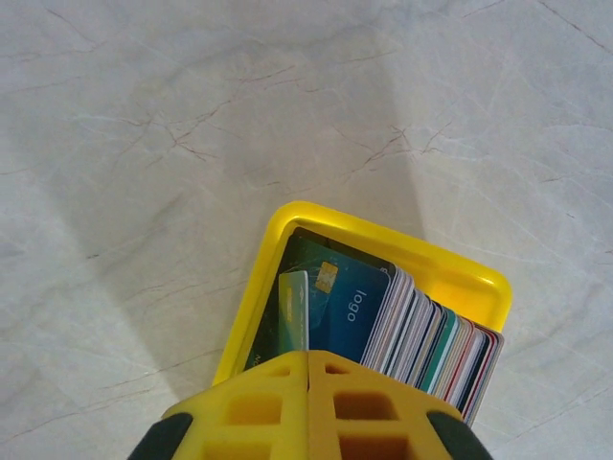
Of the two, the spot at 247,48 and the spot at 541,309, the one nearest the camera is the spot at 247,48.
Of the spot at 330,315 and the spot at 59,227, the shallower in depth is the spot at 330,315.
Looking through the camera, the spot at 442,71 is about 166 mm away.
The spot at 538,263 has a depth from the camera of 183 mm.
